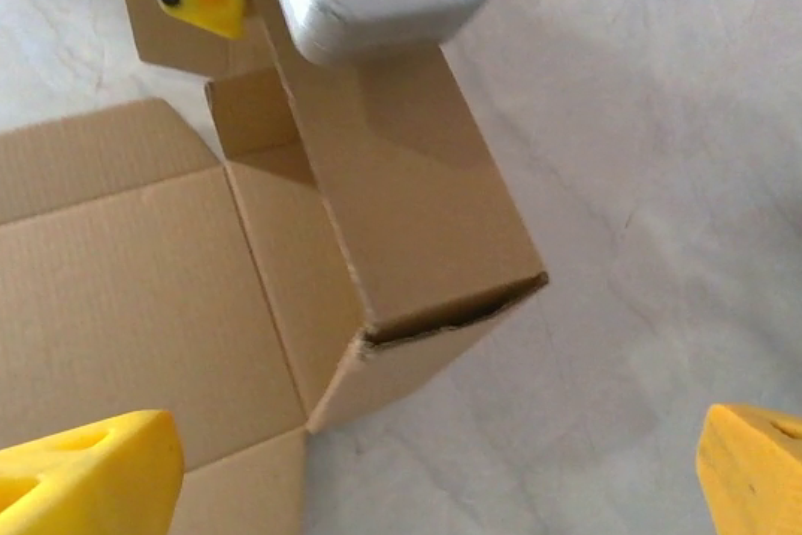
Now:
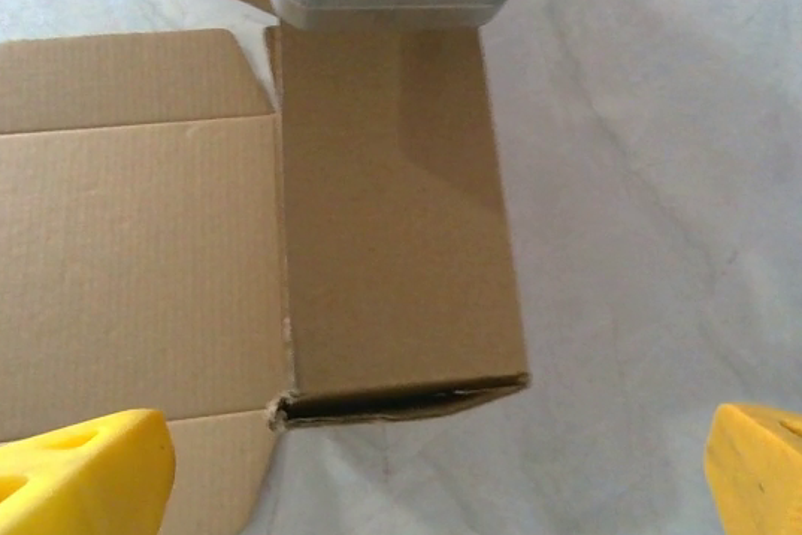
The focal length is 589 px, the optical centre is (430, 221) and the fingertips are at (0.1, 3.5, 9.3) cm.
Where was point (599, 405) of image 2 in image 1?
[534, 364]
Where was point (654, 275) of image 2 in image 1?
[566, 246]
